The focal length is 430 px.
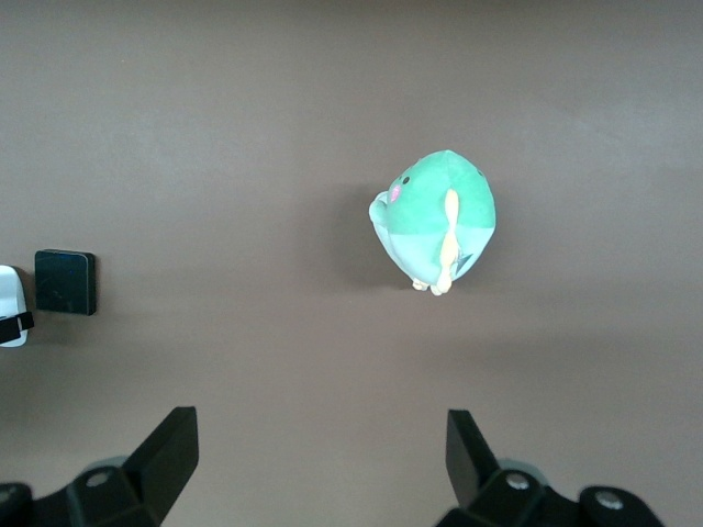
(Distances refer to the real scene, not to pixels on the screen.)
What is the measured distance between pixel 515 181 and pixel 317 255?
27.1cm

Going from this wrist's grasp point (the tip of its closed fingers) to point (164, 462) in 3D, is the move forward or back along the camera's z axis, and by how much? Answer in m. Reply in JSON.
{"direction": "back", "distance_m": 0.040}

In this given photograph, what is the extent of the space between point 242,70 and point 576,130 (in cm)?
42.5

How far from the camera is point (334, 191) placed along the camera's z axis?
54.8cm

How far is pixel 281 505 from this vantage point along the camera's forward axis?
61.6 centimetres

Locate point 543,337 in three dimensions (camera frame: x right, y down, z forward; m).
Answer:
(0.254, 0.098, 0.570)

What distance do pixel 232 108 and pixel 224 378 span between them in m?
0.36

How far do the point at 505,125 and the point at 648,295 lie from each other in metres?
0.30

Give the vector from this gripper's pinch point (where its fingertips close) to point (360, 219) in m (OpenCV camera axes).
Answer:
(0.019, -0.120, 0.389)

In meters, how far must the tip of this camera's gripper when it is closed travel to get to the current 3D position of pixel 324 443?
0.48

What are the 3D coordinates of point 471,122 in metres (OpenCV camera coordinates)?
(0.147, -0.179, 0.532)

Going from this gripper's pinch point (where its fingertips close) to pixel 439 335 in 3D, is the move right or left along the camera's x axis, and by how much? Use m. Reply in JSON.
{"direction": "right", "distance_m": 0.126}

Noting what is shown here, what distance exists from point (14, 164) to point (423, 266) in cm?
54.5

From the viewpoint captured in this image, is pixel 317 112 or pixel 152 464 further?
pixel 317 112

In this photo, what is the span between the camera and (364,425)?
594mm

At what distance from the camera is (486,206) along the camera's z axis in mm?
394

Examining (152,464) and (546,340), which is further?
(546,340)

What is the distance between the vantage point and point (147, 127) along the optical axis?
21.27 inches

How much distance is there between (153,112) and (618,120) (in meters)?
0.59

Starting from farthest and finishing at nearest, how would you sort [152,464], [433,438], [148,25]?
1. [433,438]
2. [148,25]
3. [152,464]

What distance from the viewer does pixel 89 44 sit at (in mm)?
526

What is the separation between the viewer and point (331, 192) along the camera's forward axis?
548 mm

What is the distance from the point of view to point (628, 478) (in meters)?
0.60

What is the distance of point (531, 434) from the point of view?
1.938 ft

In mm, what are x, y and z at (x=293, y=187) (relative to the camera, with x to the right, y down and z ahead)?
(-78, -101, 548)

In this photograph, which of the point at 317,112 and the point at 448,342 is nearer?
the point at 317,112

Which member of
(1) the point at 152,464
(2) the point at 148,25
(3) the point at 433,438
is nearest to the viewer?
(1) the point at 152,464
